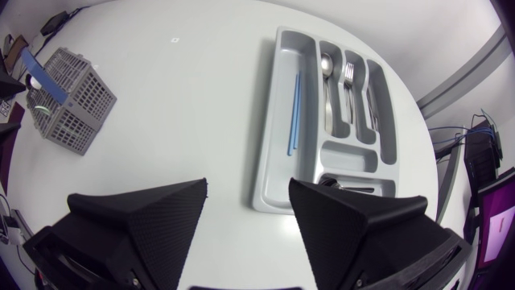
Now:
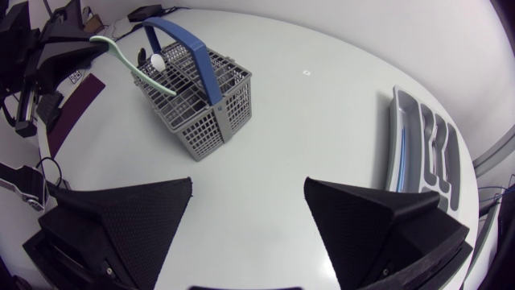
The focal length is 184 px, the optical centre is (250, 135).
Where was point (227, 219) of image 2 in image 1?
hidden
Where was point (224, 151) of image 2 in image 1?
[99, 140]
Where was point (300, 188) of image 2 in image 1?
[160, 160]
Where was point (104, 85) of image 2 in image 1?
[24, 110]
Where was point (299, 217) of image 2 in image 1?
hidden
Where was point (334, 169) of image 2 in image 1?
[196, 133]
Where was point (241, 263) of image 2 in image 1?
hidden
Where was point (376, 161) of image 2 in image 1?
[254, 114]
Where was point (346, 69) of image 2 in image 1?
[225, 23]
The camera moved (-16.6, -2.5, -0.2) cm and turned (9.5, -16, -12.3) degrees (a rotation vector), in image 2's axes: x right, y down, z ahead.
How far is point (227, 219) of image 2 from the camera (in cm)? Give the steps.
In image 1: hidden, so can't triangulate
Estimated depth ≈ 27.9 cm
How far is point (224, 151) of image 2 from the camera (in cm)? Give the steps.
In image 1: (99, 140)
Lens distortion: too large to triangulate
Estimated depth ≈ 34.2 cm
